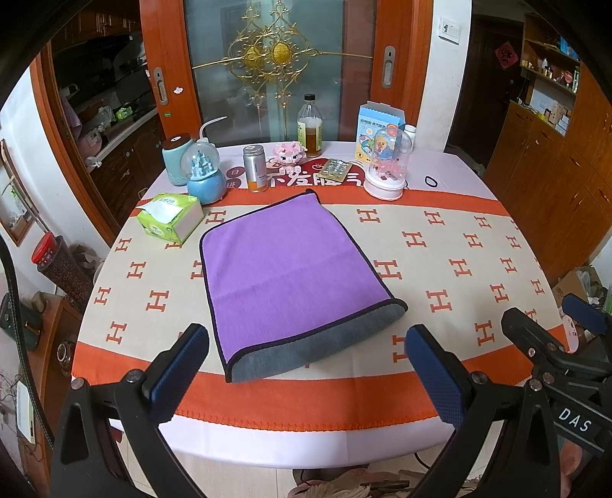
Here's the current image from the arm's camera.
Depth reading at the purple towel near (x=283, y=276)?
around 15.9 inches

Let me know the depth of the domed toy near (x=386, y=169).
around 19.7 inches

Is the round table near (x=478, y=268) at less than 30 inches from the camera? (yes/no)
yes

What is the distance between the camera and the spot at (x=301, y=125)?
around 23.4 inches

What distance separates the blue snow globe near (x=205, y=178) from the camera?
around 19.4 inches

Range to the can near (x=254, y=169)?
around 20.3 inches

